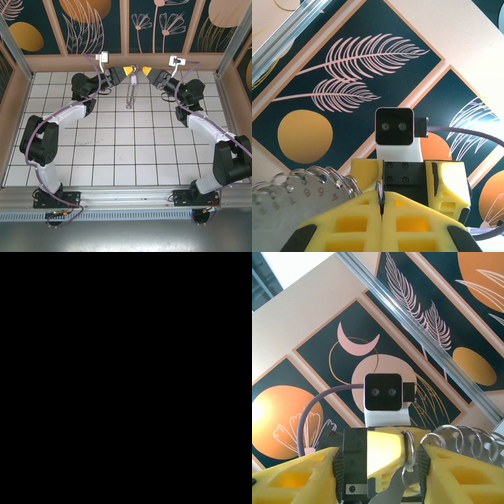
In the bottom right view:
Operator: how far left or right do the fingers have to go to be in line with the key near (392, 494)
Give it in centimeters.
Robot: 1.0 right
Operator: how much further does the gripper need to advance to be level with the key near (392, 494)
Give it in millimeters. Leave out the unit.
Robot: 33
